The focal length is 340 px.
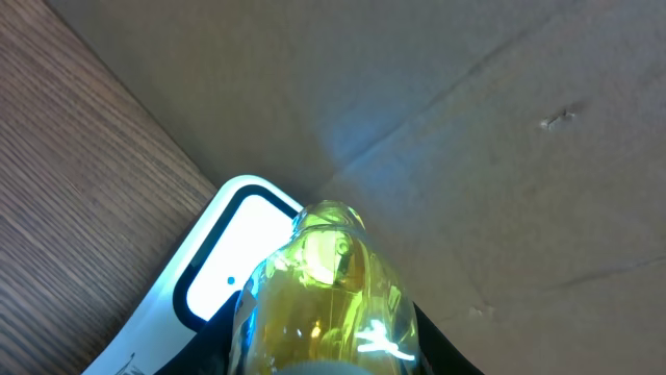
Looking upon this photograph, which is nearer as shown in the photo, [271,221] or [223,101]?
[271,221]

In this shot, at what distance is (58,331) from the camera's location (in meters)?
0.18

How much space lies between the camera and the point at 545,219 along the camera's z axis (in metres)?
0.19

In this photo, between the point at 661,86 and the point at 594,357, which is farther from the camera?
the point at 594,357

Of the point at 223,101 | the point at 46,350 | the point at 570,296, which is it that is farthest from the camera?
the point at 223,101

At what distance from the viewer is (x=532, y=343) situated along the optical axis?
0.24 meters

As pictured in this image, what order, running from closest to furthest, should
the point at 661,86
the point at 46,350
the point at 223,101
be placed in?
1. the point at 661,86
2. the point at 46,350
3. the point at 223,101

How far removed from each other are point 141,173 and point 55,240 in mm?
72

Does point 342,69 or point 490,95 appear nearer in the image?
point 490,95

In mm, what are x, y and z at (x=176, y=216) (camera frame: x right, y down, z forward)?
(-115, 23, 252)

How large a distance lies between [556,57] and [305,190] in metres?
0.17

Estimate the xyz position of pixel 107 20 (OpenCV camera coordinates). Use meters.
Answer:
(-0.185, -0.138, 0.278)

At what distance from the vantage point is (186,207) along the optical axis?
10.27 inches

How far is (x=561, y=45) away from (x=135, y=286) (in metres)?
0.27

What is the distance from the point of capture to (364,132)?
0.22m

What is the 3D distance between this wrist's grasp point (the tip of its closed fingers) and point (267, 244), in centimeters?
10.3

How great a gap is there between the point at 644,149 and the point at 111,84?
354 mm

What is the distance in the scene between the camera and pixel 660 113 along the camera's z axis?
0.494ft

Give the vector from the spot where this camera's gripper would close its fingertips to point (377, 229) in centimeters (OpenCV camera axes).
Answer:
(3.5, -0.3, 15.5)

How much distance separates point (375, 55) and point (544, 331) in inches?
8.44

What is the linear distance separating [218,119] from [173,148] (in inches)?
1.92

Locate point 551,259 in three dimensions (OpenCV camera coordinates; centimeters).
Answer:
(13.4, 4.5, 20.3)

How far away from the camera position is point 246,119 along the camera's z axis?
0.26 m

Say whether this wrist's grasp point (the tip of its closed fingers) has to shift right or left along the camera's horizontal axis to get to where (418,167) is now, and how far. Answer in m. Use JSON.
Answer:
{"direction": "right", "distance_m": 0.056}

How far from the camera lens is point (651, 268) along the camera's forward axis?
18.0 centimetres

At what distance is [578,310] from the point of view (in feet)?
0.69

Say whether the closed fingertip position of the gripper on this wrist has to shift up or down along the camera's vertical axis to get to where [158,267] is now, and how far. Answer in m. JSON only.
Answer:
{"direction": "down", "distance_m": 0.019}
